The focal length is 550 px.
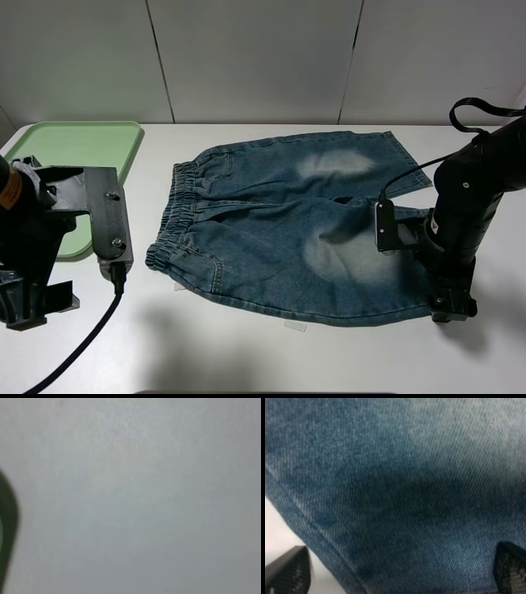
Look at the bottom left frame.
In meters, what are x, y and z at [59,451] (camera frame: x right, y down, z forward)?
(-0.035, -0.022, 0.269)

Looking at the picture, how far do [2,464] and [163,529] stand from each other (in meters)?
0.087

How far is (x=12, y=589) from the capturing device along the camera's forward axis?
31.1 cm

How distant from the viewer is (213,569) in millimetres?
271

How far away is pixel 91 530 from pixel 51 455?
4.3 cm

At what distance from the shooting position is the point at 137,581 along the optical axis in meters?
0.286

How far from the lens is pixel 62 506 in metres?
0.281

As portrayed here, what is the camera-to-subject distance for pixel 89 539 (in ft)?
0.933

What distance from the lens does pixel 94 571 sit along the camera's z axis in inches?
11.47

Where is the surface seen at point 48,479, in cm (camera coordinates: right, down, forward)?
(-4.1, -0.8, 27.7)

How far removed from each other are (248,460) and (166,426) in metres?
0.040

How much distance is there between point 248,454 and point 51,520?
108 mm

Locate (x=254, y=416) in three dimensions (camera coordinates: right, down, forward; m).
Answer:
(0.054, -0.035, 0.237)

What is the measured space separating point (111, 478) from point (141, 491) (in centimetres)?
1.6

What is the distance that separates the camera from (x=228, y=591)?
27.3 cm

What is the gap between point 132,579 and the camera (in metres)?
0.286

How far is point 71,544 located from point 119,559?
2.7cm

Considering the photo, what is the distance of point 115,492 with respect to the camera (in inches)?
10.61
